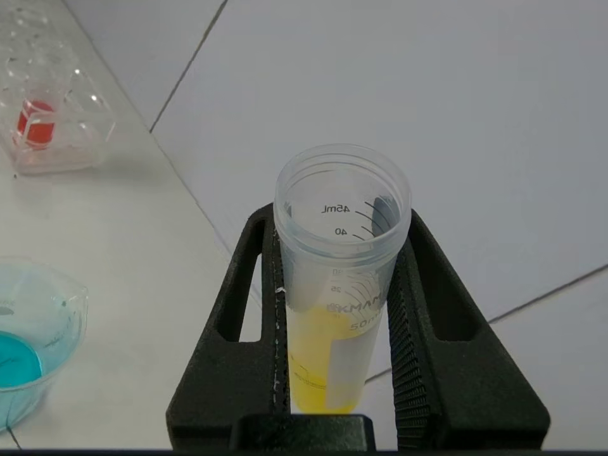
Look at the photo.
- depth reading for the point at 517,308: 33.6 centimetres
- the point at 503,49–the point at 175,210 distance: 36.8 centimetres
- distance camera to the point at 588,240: 29.6 centimetres
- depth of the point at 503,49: 29.7 centimetres
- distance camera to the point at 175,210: 48.8 centimetres
